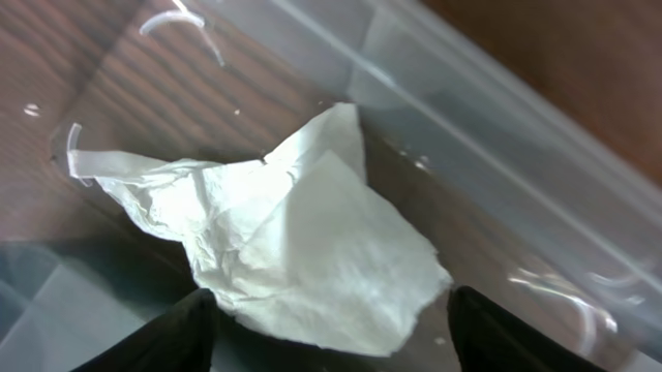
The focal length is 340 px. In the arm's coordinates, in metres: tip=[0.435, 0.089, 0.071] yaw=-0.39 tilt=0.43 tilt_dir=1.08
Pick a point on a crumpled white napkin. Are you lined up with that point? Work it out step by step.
Crumpled white napkin: pixel (300, 253)
Spot straight below the gripper: (325, 260)
Offset right in the image: about -0.011 m
Offset up in the image: about 0.003 m
Image right, in the arm's axes = (cos(yaw), sin(yaw)) = (cos(-0.39), sin(-0.39)) = (0.925, -0.380)
Image up, in the arm's axes = (-sin(yaw), cos(yaw)) = (0.380, 0.925)
Move = offset right * image right + offset up * image up = -0.011 * (0.925, -0.380) + 0.003 * (0.380, 0.925) = (-0.009, 0.007) m
Goal = tip + move = (0.435, 0.089) + (-0.009, 0.007) = (0.426, 0.096) m
Distance to move = sqrt((-0.009)^2 + 0.007^2) = 0.011 m
Lined up (within 0.02 m)? 0.011 < 0.02, so yes
